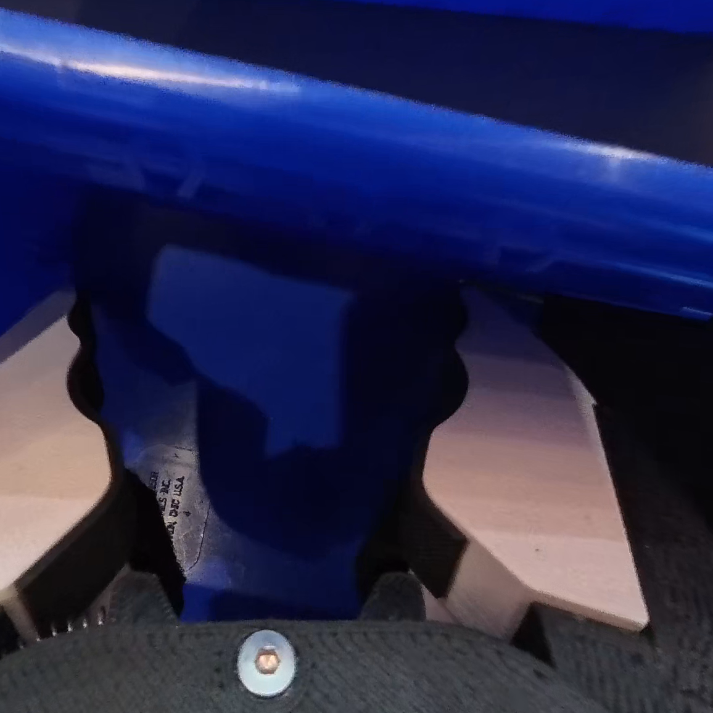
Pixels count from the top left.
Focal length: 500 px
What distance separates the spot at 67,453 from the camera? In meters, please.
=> 0.071 meters
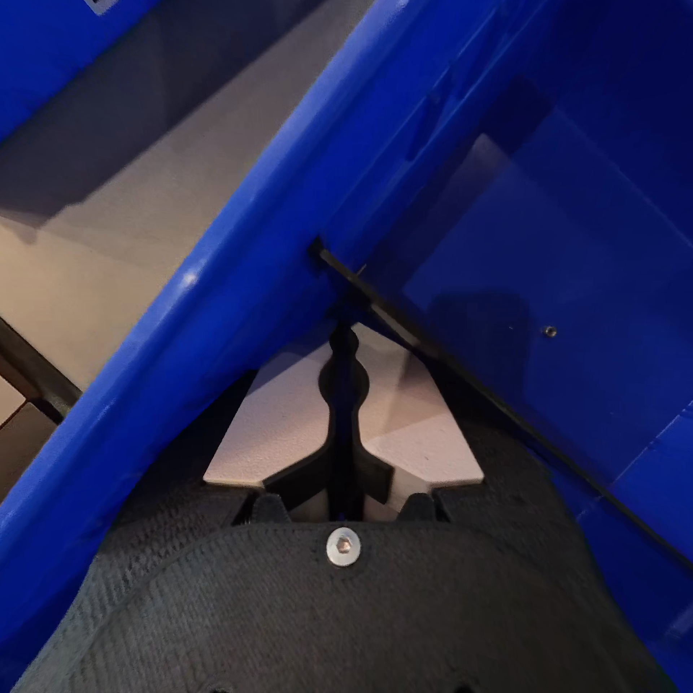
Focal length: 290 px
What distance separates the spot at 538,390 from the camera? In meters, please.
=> 0.154 meters
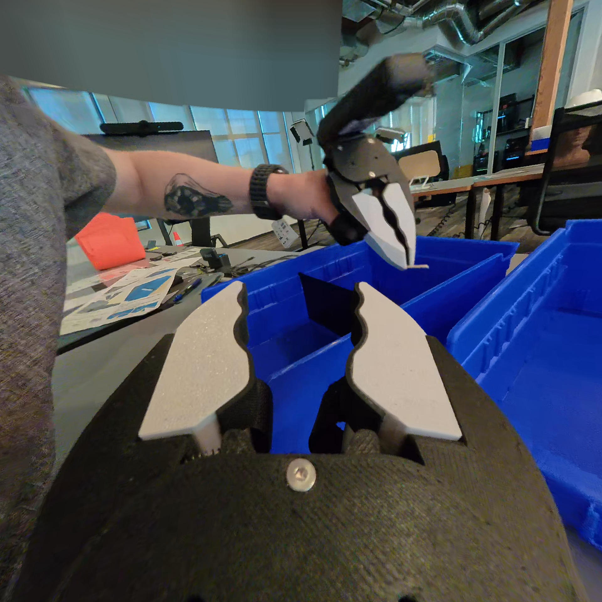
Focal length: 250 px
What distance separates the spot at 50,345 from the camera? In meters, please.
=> 0.193 meters
